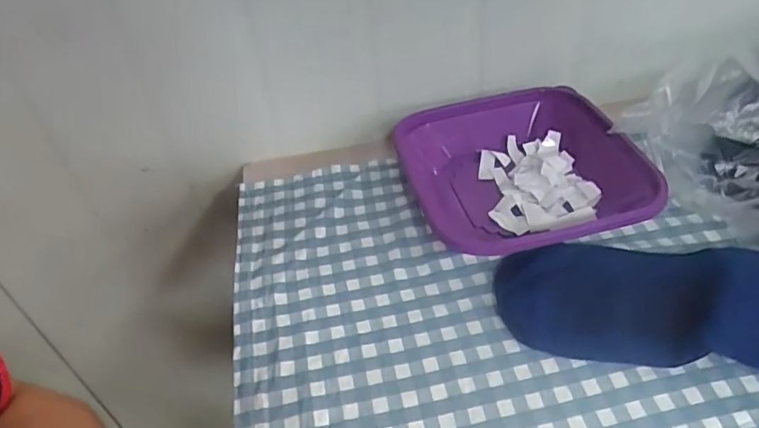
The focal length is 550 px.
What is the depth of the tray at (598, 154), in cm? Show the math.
Edges: (419, 206), (646, 156)
Real span: about 19.8 cm
Span in the image = sqrt((646 - 419)^2 + (206 - 156)^2) = 232 px
Depth = focal length * real span / span in the image = 550 * 19.8 / 232 = 46.9 cm
